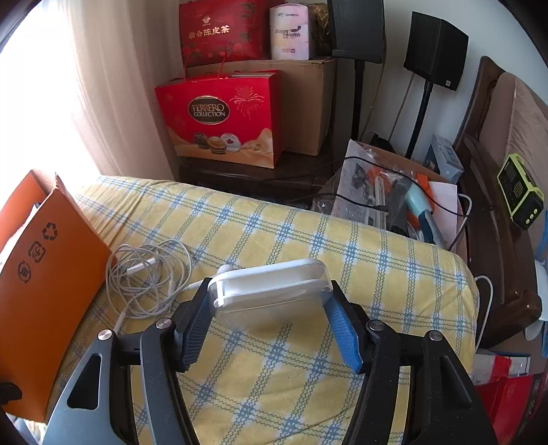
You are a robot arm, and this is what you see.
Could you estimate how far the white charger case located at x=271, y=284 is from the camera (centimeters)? 9.1 centimeters
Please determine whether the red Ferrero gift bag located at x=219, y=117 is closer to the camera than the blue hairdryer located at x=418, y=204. No
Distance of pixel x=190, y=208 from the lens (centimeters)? 19.9 centimeters
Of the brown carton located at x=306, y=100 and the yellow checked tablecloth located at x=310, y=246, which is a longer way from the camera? The brown carton
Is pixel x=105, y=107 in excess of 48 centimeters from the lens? No
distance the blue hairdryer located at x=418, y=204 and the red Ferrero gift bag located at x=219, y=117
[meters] 0.489 meters
